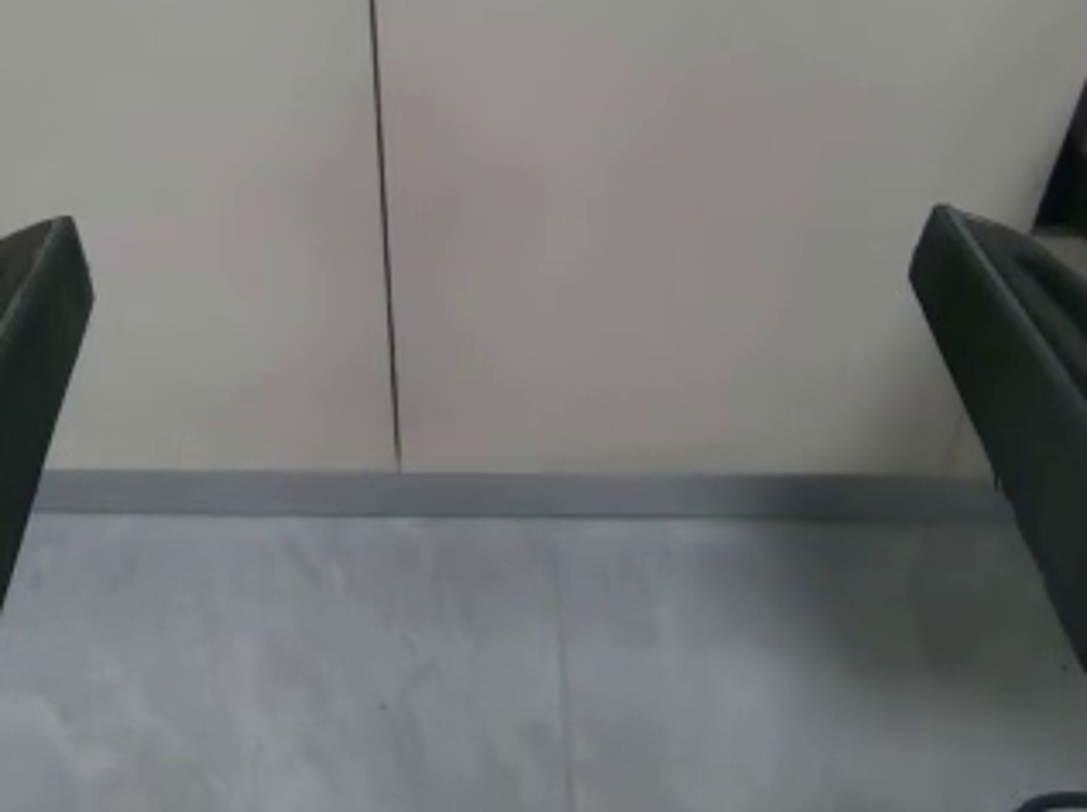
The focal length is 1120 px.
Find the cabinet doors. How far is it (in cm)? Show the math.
Pixel: (704, 15)
Endpoints: (382, 71), (1085, 71)
Span in pixels = 1085 - 382 = 703 px
Actual span: about 40.3 cm
Distance = focal length * actual span / span in pixels = 1120 * 40.3 / 703 = 64.2 cm
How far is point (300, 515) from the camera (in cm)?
97.7
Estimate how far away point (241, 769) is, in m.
0.824
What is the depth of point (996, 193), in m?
0.684
